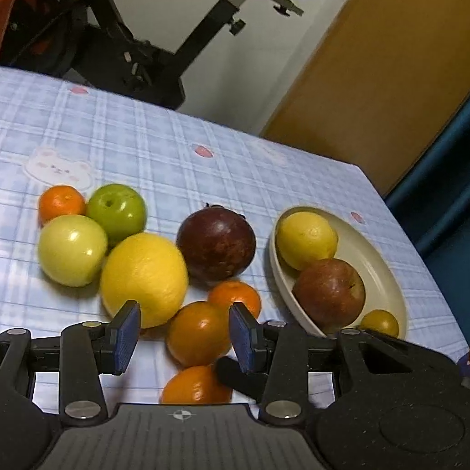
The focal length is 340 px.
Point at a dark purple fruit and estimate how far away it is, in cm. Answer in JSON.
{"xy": [217, 240], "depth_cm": 23.6}
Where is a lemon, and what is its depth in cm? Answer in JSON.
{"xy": [308, 240], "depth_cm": 29.2}
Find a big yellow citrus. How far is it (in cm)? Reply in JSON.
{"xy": [145, 278], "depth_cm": 18.8}
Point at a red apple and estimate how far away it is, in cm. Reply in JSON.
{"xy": [328, 294], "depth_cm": 24.5}
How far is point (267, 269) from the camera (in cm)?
31.3
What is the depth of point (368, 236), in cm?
45.7
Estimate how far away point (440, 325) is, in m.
0.39
